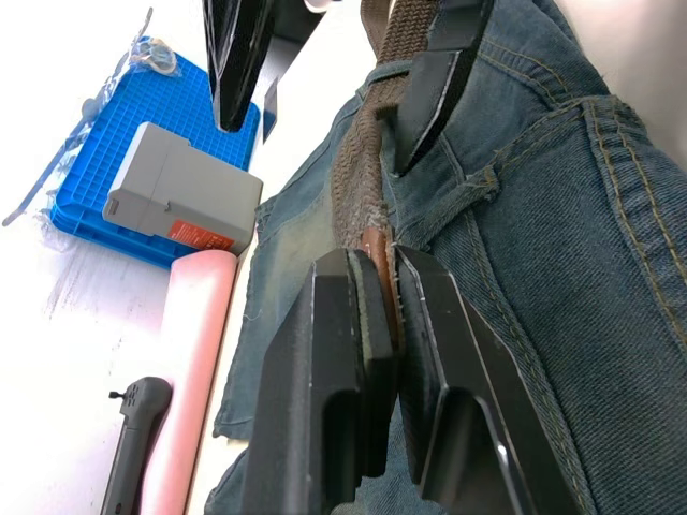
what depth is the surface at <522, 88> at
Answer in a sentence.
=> Along the camera's viewing axis, the surface at <522, 88> is 20.2 cm out.
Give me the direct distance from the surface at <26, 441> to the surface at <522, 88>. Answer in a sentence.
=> The surface at <26, 441> and the surface at <522, 88> are 59.4 cm apart.
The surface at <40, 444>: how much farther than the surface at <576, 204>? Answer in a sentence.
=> The surface at <40, 444> sits deeper in the scene than the surface at <576, 204>, by 33.4 cm.
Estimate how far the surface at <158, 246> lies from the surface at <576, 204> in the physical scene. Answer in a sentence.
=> The distance from the surface at <576, 204> to the surface at <158, 246> is 53.3 cm.
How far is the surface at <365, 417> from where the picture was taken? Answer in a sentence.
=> Looking through the camera, the surface at <365, 417> is about 6.2 cm away.
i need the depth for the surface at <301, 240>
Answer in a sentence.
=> From where the picture was taken, the surface at <301, 240> is about 39.2 cm away.
